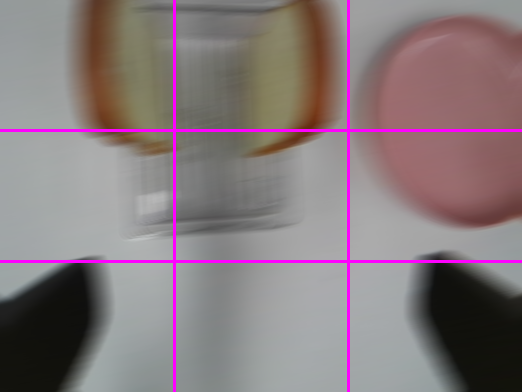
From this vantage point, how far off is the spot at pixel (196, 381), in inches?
14.6 inches
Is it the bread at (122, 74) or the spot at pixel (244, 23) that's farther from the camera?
the spot at pixel (244, 23)
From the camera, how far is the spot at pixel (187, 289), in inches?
14.7 inches
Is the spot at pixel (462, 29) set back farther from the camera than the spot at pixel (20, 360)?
yes
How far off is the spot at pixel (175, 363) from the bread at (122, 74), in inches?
10.3 inches
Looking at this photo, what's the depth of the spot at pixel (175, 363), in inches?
14.5 inches
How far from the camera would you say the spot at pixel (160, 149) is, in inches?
13.4 inches
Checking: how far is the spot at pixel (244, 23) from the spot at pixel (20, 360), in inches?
13.0 inches
